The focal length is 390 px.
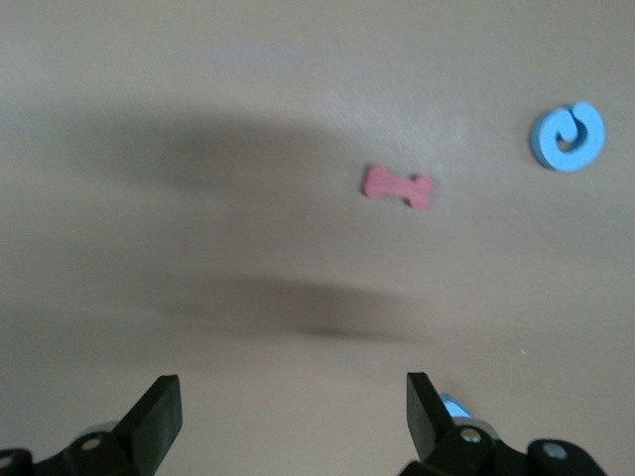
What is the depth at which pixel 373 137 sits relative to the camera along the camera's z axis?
0.194 metres

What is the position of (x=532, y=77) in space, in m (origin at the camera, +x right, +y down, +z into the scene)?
(0.105, -0.080, 0.188)

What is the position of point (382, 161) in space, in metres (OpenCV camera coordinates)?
(0.032, -0.040, 0.196)

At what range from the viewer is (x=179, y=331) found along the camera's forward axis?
217mm

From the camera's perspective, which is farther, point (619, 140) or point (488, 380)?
point (488, 380)

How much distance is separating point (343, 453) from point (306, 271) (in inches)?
4.81

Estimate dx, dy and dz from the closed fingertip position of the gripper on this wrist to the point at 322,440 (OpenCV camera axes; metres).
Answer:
(0.013, 0.065, 0.072)

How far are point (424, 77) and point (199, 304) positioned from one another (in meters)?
0.167

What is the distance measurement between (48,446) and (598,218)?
344mm

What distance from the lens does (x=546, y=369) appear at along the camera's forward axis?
22.6 cm

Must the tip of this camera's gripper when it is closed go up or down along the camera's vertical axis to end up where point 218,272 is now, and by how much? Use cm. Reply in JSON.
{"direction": "up", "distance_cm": 4.2}

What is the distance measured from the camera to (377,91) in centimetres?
18.8

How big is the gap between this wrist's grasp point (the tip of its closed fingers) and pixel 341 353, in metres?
0.063

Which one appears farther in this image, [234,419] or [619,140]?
[234,419]

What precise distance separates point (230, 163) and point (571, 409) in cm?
24.8

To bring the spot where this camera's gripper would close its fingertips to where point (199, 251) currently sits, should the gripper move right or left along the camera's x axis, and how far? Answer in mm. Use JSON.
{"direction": "left", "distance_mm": 54}

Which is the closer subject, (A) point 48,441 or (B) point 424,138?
(B) point 424,138

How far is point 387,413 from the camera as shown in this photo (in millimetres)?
232

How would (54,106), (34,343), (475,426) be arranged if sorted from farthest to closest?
(34,343), (54,106), (475,426)

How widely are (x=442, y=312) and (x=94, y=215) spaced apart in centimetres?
19.5

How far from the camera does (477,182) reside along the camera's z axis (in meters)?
0.199

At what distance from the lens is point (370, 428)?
234 millimetres

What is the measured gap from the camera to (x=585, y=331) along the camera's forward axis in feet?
0.722

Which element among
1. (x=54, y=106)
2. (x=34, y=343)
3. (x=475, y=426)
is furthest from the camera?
(x=34, y=343)

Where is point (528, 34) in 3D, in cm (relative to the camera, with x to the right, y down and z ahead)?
(10.0, -9.9, 18.3)

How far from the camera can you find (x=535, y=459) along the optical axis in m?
0.094

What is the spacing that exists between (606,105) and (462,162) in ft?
0.250
